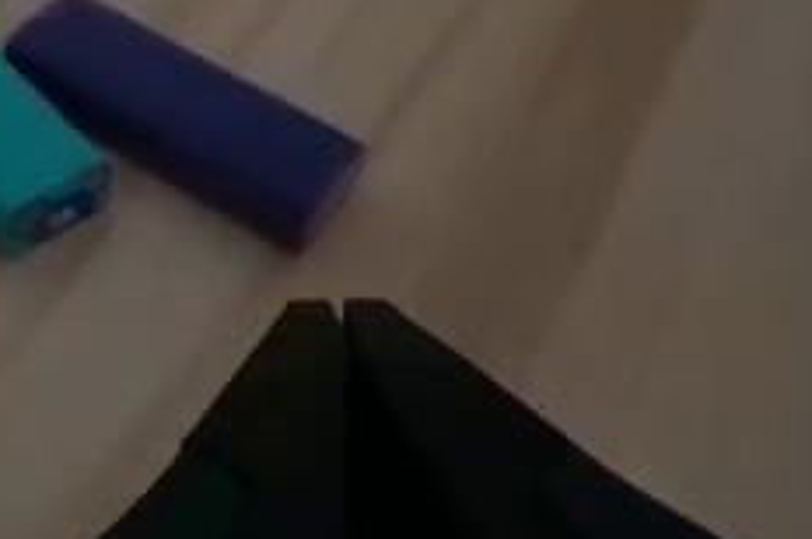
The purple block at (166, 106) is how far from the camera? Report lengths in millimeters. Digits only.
229
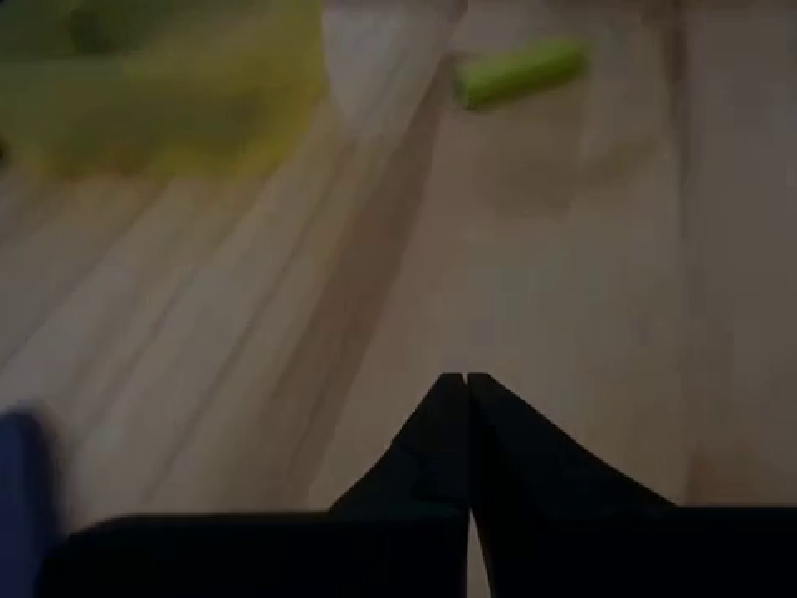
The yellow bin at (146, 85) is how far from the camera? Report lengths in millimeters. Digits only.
245
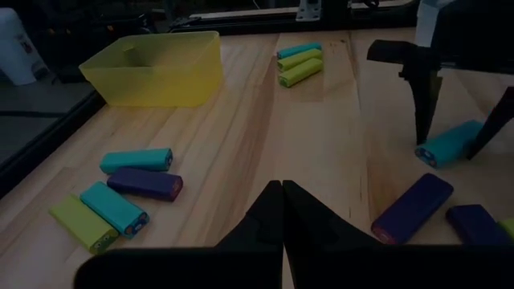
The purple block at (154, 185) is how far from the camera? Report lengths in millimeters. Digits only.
255
